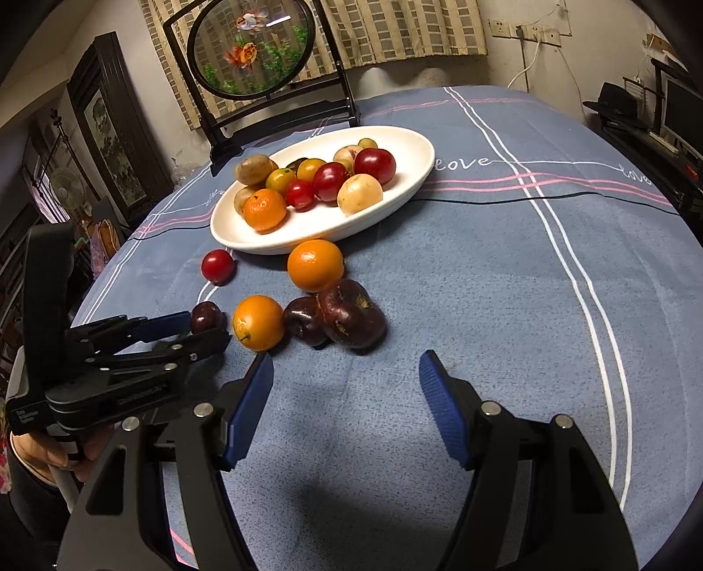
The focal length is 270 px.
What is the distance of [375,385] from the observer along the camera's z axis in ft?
0.444

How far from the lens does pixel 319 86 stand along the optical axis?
44.9 centimetres

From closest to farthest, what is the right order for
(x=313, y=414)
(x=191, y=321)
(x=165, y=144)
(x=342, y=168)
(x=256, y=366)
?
1. (x=256, y=366)
2. (x=313, y=414)
3. (x=191, y=321)
4. (x=342, y=168)
5. (x=165, y=144)

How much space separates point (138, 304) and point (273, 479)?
11.23 inches

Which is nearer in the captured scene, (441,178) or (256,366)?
(256,366)

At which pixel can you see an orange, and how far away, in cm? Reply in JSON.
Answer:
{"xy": [258, 322], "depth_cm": 15.2}

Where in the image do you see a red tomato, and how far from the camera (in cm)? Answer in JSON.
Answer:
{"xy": [218, 266], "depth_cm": 22.6}

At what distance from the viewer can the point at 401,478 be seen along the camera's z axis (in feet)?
0.326

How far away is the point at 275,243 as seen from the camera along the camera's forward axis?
0.193 metres

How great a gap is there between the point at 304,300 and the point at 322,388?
5.4cm

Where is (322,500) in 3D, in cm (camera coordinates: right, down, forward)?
(-1.2, 10.3, 10.0)

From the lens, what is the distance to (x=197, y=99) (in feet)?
1.483

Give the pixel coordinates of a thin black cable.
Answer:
(527, 198)

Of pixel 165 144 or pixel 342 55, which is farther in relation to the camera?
pixel 165 144

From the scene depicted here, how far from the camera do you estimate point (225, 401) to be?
79mm

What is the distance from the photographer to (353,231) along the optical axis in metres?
0.200

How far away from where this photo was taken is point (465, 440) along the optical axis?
0.211 feet

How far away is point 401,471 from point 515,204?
218mm

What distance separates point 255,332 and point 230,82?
1.976ft

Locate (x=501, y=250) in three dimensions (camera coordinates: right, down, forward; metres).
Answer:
(0.110, -0.026, 0.170)
